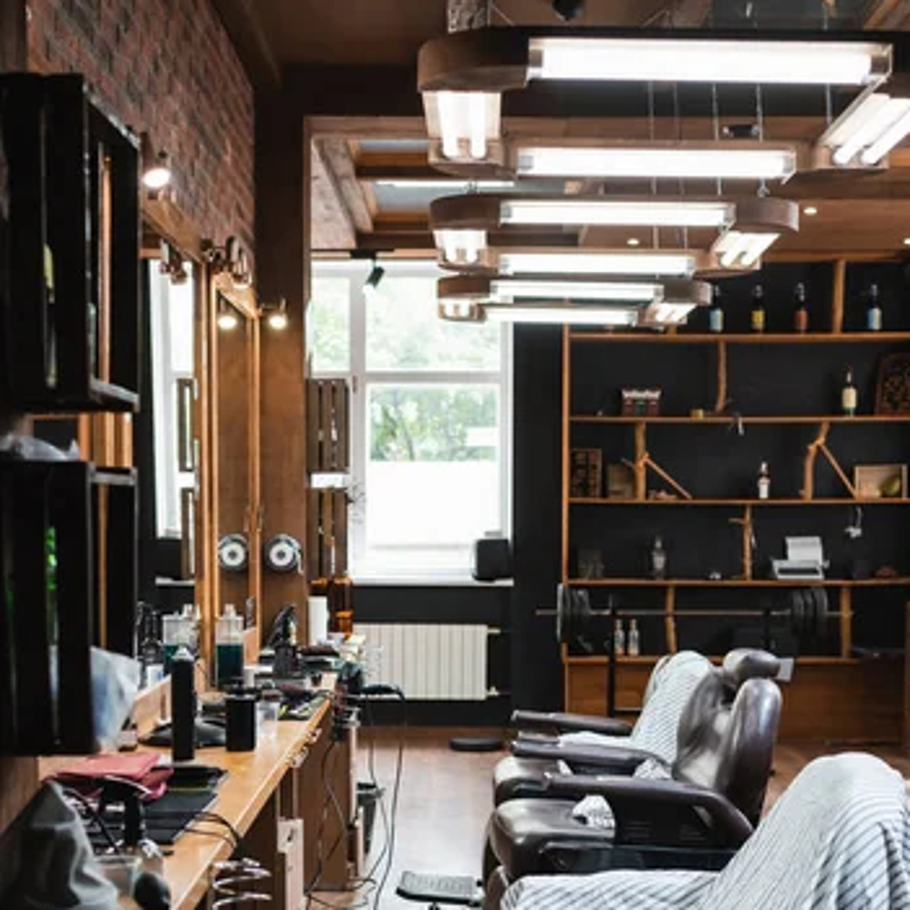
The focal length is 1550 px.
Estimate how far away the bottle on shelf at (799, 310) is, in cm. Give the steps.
Edges: (800, 281), (800, 333)
Physical size: about 33.0 cm
Size in the image = 333 - 281 = 52 px
Depth = focal length * physical size / size in the image = 1550 * 33.0 / 52 = 983.7 cm
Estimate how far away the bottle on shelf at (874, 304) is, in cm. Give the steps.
Edges: (873, 282), (873, 332)
Physical size: about 31.2 cm
Size in the image = 332 - 282 = 50 px
Depth = focal length * physical size / size in the image = 1550 * 31.2 / 50 = 967.2 cm
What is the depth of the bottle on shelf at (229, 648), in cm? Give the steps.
Edges: (228, 605), (228, 690)
Physical size: about 25.9 cm
Size in the image = 690 - 605 = 85 px
Depth = focal length * physical size / size in the image = 1550 * 25.9 / 85 = 472.3 cm
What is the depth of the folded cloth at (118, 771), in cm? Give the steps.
Edges: (51, 761), (172, 770)
Physical size: about 22.9 cm
Size in the image = sqrt((172 - 51)^2 + (770 - 761)^2) = 121 px
Depth = focal length * physical size / size in the image = 1550 * 22.9 / 121 = 293.3 cm
